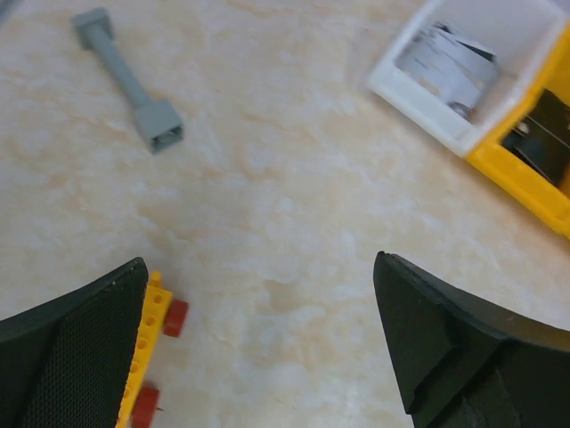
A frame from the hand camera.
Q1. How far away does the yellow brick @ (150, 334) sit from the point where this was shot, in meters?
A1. 0.263m

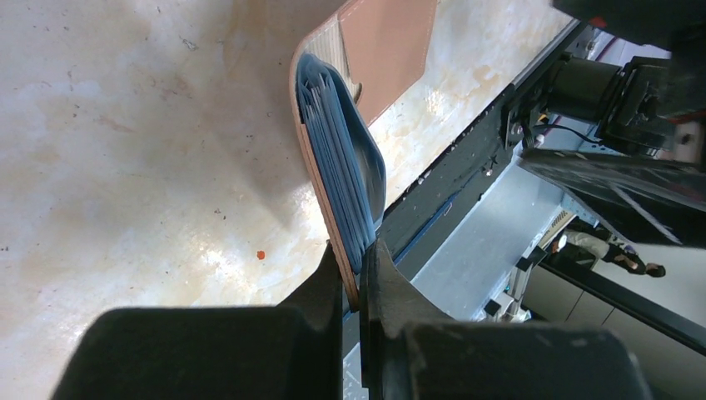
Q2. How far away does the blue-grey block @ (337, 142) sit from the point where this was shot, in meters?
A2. 0.114m

